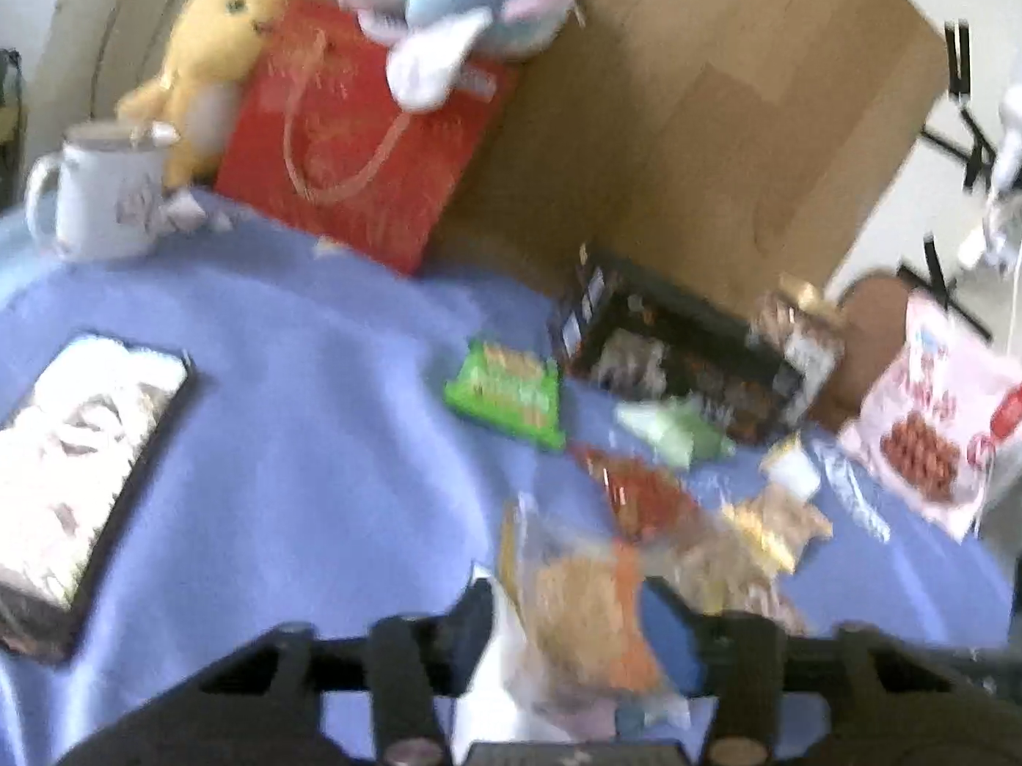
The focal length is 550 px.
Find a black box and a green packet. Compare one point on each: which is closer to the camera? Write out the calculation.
Black box: pixel (680, 363), depth ≈ 41.5 cm
Green packet: pixel (508, 393), depth ≈ 31.1 cm
Comparison: 31.1 < 41.5
Answer: green packet
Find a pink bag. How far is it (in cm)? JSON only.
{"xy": [944, 429], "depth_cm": 53.9}
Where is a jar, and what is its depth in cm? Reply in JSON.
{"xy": [797, 334], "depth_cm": 51.2}
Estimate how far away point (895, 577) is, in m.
0.409
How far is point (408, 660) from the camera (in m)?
0.081
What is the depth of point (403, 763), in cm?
5.8
